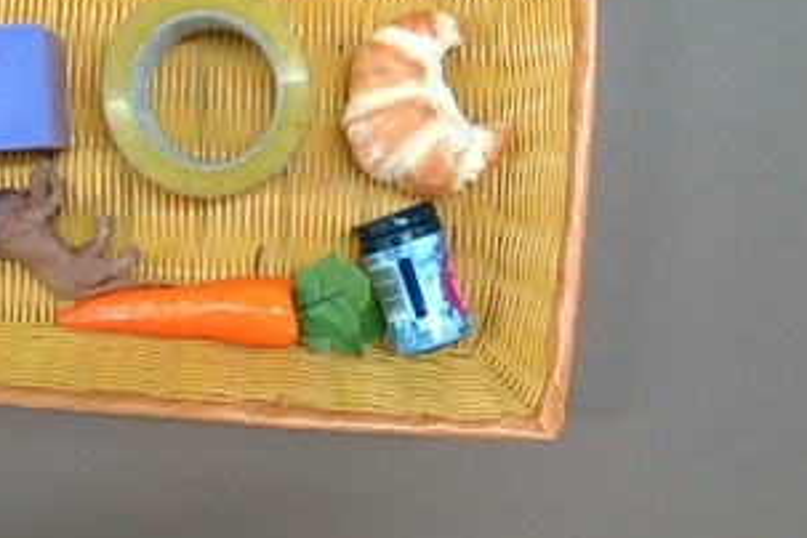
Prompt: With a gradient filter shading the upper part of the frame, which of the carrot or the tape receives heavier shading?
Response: the tape

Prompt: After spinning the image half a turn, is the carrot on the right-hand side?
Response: yes

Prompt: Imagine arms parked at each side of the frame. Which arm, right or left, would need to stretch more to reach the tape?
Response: right

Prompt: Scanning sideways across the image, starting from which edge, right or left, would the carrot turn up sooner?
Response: left

